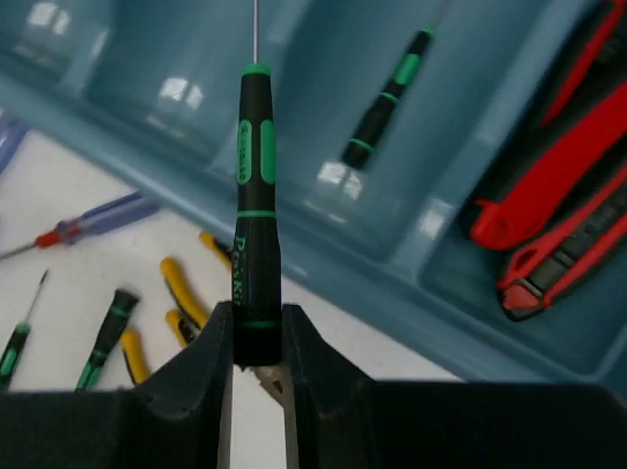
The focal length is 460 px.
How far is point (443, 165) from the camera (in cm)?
26.3
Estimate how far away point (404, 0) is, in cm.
29.1
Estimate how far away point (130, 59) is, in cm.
31.1
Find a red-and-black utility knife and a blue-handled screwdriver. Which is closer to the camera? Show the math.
Red-and-black utility knife: pixel (546, 268), depth: about 24.8 cm
Blue-handled screwdriver: pixel (122, 211), depth: about 33.2 cm
Depths: 24.8 < 33.2
Answer: red-and-black utility knife
